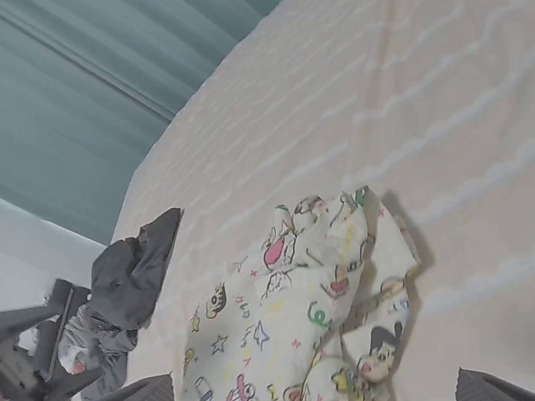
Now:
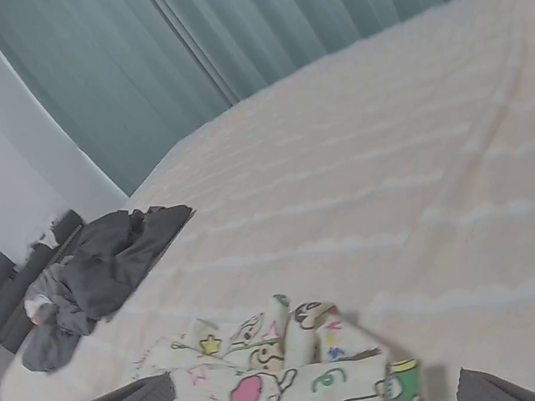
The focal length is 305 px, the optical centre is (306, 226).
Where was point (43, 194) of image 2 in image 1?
[24, 274]
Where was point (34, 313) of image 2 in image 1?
[72, 366]
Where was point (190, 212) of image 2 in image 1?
[180, 212]
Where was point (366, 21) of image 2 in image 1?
[262, 1]
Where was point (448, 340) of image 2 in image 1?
[394, 181]
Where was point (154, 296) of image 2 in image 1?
[181, 282]
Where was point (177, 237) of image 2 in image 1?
[178, 234]
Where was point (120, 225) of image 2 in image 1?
[123, 251]
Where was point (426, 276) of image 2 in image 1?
[369, 155]
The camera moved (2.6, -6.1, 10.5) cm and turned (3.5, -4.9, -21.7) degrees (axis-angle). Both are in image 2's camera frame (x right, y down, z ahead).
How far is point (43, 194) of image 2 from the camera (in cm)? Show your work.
In image 1: (24, 274)
Lens distortion: too large to triangulate
Depth by eye ≈ 199.7 cm
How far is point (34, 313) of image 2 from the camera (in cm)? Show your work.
In image 1: (72, 366)
Lens distortion: too large to triangulate
Depth by eye ≈ 69.2 cm
